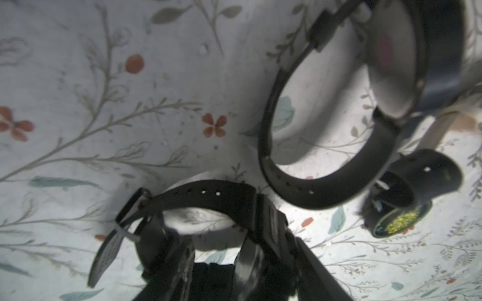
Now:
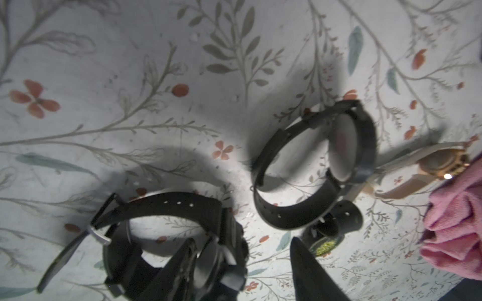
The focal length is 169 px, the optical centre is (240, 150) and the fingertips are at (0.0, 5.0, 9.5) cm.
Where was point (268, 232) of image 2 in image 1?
[310, 213]
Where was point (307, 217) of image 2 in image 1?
[353, 186]
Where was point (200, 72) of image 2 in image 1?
[146, 30]
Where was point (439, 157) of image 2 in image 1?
out of view
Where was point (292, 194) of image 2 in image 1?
[330, 159]
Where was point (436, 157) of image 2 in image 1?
out of view
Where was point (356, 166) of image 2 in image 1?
[420, 80]
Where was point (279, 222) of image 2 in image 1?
[309, 201]
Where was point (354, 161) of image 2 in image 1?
[415, 71]
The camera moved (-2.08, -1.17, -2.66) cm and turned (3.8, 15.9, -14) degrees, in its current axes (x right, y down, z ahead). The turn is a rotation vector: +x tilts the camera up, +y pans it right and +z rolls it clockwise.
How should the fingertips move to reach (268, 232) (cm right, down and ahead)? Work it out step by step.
In image 1: (310, 213)
Lens distortion: small
With the camera's turn undone = (310, 213) rotated by (-3.8, -15.9, 14) degrees = (244, 231)
Disparity in x = 244 - 268 = -24 px
Pixels from centre = 244 - 240 = 4 px
Depth = (focal length * move right - pixels from centre * move ahead) / disparity = (169 * (-2.08) - 4 * (-2.66)) / (-24) = (-351.52 - (-10.64)) / (-24) = -340.88 / (-24) = 14.2 cm
Right of the camera ~ 2.4 cm
Down from the camera ~ 6.4 cm
From the fingertips = (right, down, depth) - fingertips = (2.4, 6.4, 14.2) - (0.0, 5.0, 9.5) = (2.4, 1.4, 4.7) cm
Between the fingers? no
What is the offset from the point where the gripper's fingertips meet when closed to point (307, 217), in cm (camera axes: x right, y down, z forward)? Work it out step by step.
In image 1: (353, 186)
Lens distortion: small
With the camera's turn undone = (353, 186) rotated by (-3.8, -15.9, 14) degrees = (285, 211)
Disparity in x = 285 - 307 = -22 px
Pixels from centre = 285 - 240 = 45 px
Depth = (focal length * move right - pixels from centre * move ahead) / disparity = (169 * (-2.08) - 45 * (-2.66)) / (-22) = (-351.52 - (-119.7)) / (-22) = -231.82 / (-22) = 10.5 cm
Right of the camera ~ 4.1 cm
Down from the camera ~ 3.9 cm
From the fingertips = (right, down, depth) - fingertips = (4.1, 3.9, 10.5) - (0.0, 5.0, 9.5) = (4.1, -1.1, 1.0) cm
Between the fingers? maybe
